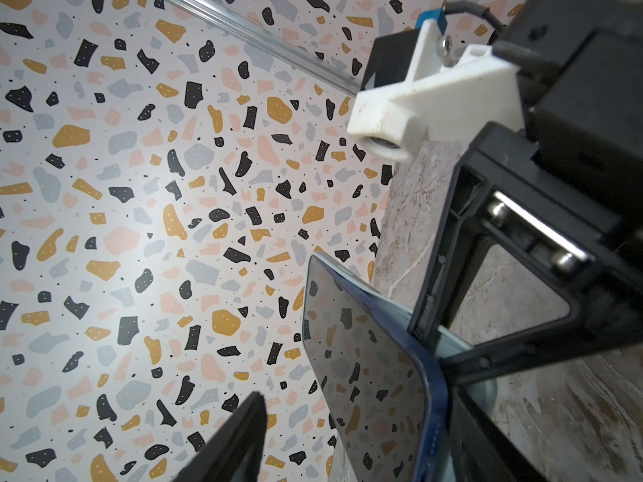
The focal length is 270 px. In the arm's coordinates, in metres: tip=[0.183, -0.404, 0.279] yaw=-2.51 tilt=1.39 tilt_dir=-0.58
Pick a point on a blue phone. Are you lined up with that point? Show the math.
Blue phone: pixel (379, 375)
Where the gripper would land if lowered vertically: (391, 408)
Offset right in the image ≈ -0.003 m
Offset up in the image ≈ 0.011 m
Image right, in the arm's axes = (cos(yaw), sin(yaw)) = (cos(-2.51), sin(-2.51)) = (-0.807, -0.590)
Image up, in the arm's axes = (-sin(yaw), cos(yaw)) = (0.590, -0.807)
Move = offset right × image right + offset up × image up = -0.003 × (-0.807, -0.590) + 0.011 × (0.590, -0.807) = (0.009, -0.007) m
New position = tip + move = (0.183, -0.404) + (0.009, -0.007) = (0.192, -0.411) m
Distance to move = √(0.009² + (-0.007)²) = 0.011 m
Lined up (within 0.02 m)? 0.011 < 0.02, so yes
